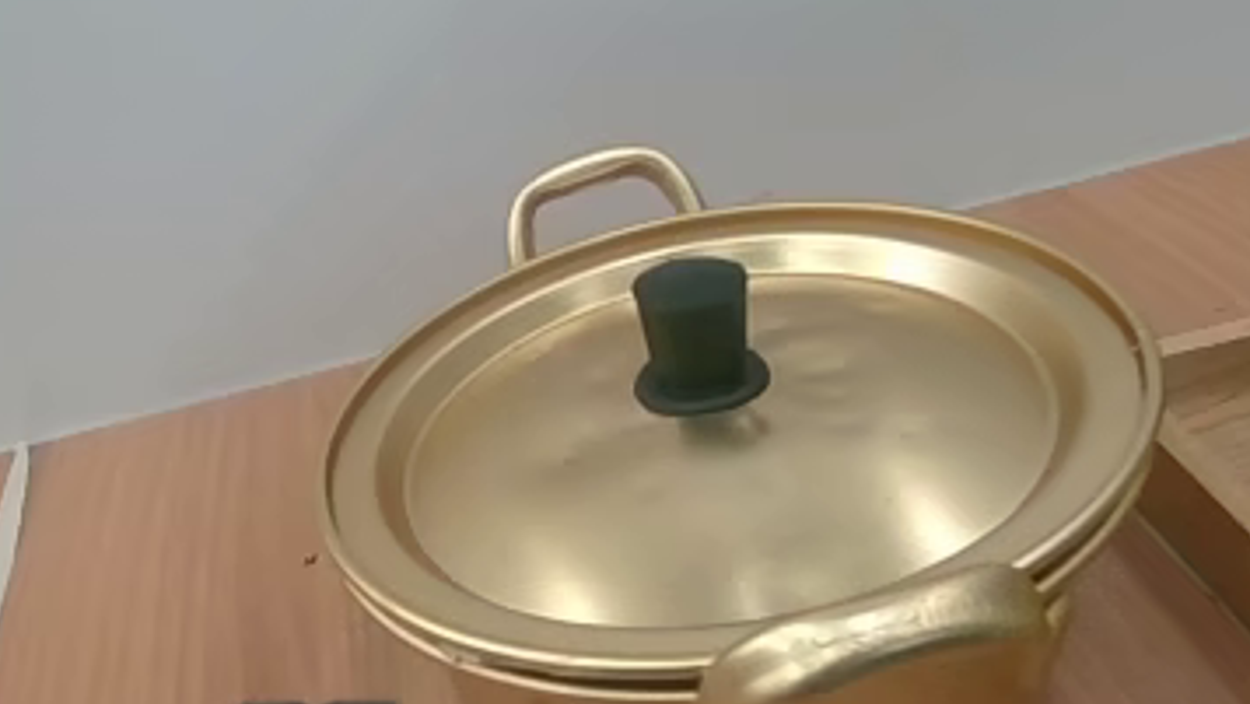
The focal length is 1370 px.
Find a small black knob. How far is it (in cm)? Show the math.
Location: (698, 341)
Edges: (697, 256), (703, 414)
Span in pixels = √((703 - 697)² + (414 - 256)²) = 158 px
Real span ≈ 3.2 cm
Distance from the camera = focal length · real span / span in pixels = 1370 · 3.2 / 158 = 27.7 cm
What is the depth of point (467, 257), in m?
0.48
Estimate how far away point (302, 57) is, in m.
0.44
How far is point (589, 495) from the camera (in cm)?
26.6
